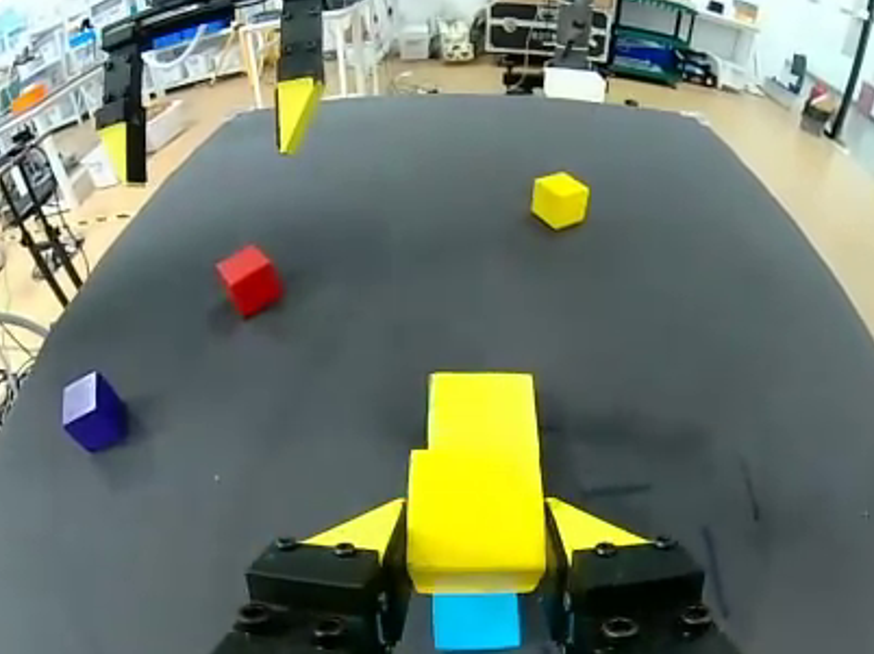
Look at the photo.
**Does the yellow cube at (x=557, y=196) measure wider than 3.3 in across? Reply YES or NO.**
NO.

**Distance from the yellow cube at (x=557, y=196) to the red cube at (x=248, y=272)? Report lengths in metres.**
Close to 0.22 m.

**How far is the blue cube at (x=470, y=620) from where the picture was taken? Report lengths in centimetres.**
The depth is 14 cm.

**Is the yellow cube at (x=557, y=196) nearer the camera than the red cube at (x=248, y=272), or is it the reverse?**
The red cube is closer.

